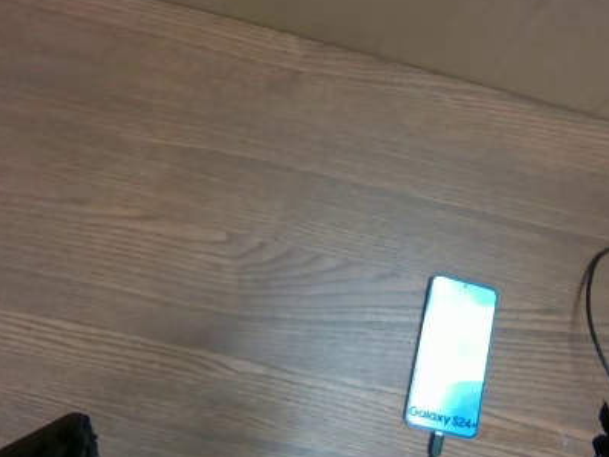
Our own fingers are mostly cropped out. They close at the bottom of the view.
How far are you from the phone? Measure from the fingertips. Use mm. Return JSON. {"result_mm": 435}
